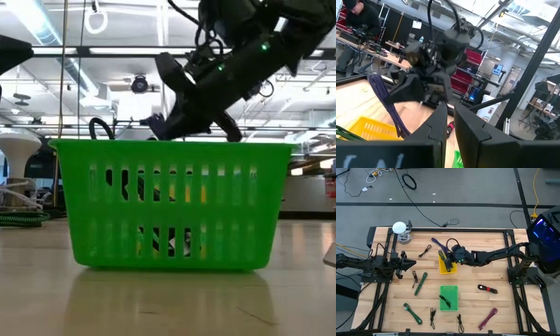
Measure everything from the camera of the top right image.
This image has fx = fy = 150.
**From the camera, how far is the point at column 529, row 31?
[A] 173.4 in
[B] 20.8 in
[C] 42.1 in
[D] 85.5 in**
[A] 173.4 in

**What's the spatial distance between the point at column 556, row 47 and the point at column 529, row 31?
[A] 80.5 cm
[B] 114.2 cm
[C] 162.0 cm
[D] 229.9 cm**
[A] 80.5 cm

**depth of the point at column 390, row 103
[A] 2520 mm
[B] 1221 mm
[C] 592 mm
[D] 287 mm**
[D] 287 mm

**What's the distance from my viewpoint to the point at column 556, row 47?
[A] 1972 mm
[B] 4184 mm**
[B] 4184 mm

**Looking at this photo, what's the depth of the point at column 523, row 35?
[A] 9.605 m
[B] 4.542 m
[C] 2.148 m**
[B] 4.542 m

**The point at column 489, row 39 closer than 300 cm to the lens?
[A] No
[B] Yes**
[A] No

